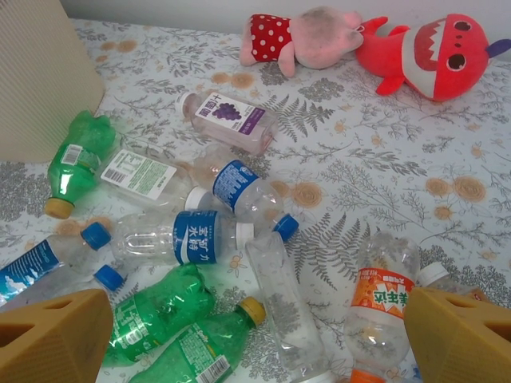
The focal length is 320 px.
(1) If image x increased to the left instead, would the x of the green bottle at pixel (76, 159) minus the x of the orange-labelled bottle at pixel (379, 307) be positive or negative?
Solution: positive
(2) Answer false or true: the green bottle at pixel (76, 159) is to the right of the purple-labelled bottle at pixel (227, 120).
Solution: false
(3) If a horizontal line sweeps up the photo from its bottom edge, which would it touch first, the orange-labelled bottle at pixel (379, 307) or the purple-labelled bottle at pixel (227, 120)?
Solution: the orange-labelled bottle
(4) Horizontally in the camera view, the space between the orange-labelled bottle at pixel (379, 307) and the purple-labelled bottle at pixel (227, 120) lies on which side of the orange-labelled bottle at pixel (379, 307), right or left?
Solution: left
(5) In a depth map from this camera where larger values mean farther, would the orange-labelled bottle at pixel (379, 307) have a smaller value than the purple-labelled bottle at pixel (227, 120)?
Solution: yes
(6) If the gripper ignored the item closer to the image's top edge, which of the orange-labelled bottle at pixel (379, 307) or the green bottle at pixel (76, 159) would it pick?
Solution: the orange-labelled bottle
